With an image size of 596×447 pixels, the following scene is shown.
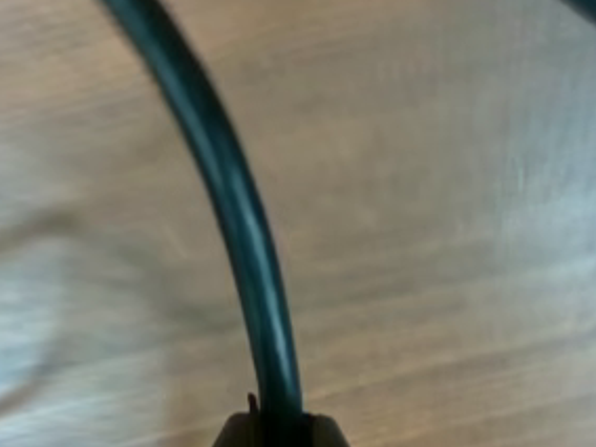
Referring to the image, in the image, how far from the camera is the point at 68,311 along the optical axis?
8.02 inches

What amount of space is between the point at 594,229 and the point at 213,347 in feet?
0.418

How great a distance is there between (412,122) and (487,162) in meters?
0.028

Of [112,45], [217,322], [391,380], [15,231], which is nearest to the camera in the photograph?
[112,45]

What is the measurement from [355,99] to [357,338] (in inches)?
3.27

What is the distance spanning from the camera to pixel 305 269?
0.209 m

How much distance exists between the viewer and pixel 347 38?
0.572 feet

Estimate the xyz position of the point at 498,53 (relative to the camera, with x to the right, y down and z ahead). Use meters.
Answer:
(0.054, -0.046, 0.183)

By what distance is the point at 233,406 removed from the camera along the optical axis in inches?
9.16

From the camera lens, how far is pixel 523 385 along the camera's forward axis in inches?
9.78

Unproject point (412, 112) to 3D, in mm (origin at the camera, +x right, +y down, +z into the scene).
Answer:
(32, -31, 188)

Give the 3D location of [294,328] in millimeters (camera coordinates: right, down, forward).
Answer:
(-1, 33, 220)

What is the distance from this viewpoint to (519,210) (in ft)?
0.688

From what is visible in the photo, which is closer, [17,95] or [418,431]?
[17,95]

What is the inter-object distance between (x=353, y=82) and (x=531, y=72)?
0.165ft

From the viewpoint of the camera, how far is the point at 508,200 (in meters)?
0.207

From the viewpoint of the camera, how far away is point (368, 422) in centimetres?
24.6

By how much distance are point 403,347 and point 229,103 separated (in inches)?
4.11

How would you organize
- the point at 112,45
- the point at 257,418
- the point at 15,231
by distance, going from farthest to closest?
the point at 15,231 > the point at 112,45 > the point at 257,418

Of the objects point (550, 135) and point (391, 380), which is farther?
point (391, 380)

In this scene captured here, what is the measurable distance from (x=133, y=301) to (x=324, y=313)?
0.196 ft

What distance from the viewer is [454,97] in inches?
7.37

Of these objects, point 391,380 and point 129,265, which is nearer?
point 129,265
